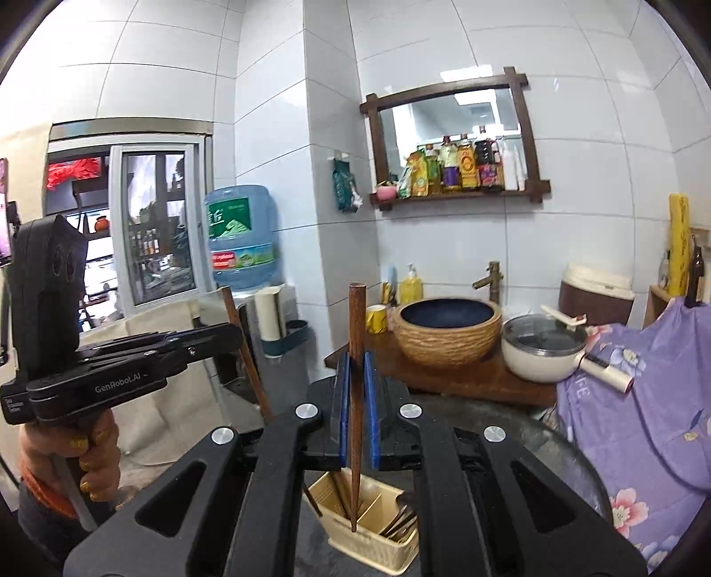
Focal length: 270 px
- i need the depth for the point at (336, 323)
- About 1.057 metres
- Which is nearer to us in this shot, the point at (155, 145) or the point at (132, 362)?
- The point at (132, 362)
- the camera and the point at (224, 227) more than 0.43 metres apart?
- Yes
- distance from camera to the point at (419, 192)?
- About 1.034 metres
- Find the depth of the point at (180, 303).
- About 0.984 metres
